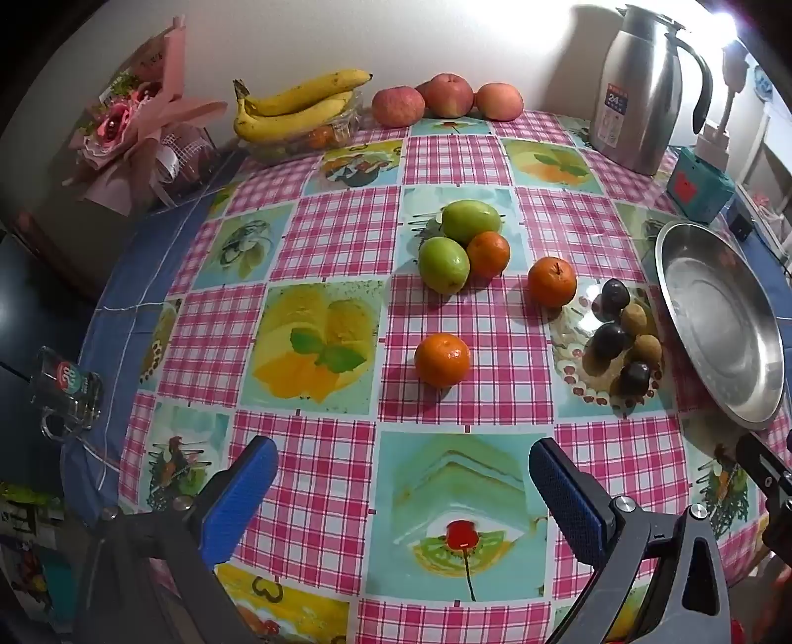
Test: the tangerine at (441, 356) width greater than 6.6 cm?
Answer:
No.
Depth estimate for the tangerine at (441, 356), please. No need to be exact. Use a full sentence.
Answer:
The distance from the camera to the tangerine at (441, 356) is 19 cm.
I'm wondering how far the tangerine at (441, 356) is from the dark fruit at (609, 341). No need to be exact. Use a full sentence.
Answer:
The tangerine at (441, 356) lies at a distance from the dark fruit at (609, 341) of about 13 cm.
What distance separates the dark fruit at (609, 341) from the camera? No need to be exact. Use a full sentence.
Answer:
Measured from the camera, the dark fruit at (609, 341) is 18 cm away.
